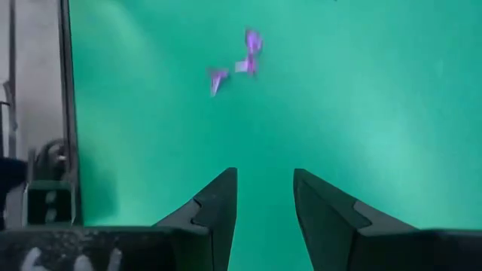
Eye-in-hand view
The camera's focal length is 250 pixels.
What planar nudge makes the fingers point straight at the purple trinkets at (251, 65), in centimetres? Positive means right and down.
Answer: -0.2, -3.7
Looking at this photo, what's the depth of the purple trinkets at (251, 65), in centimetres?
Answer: 23.1
